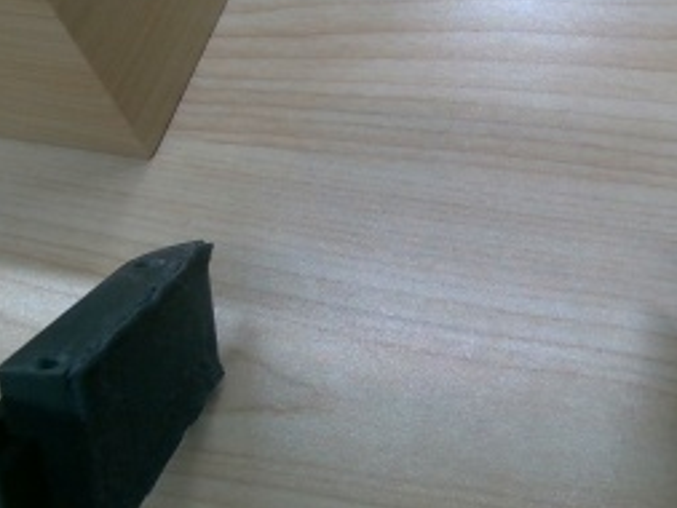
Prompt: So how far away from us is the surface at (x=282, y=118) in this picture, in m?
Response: 0.127 m or so.

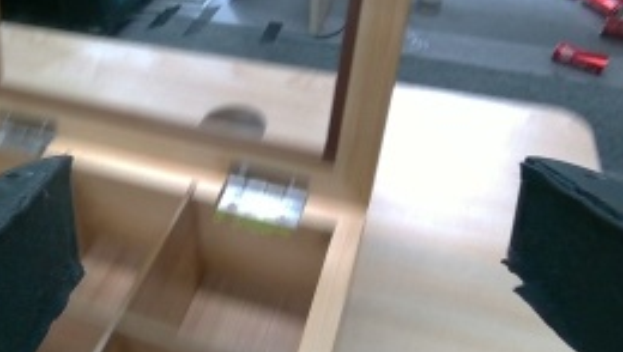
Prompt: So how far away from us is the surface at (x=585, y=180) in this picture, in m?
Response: 0.086 m or so.

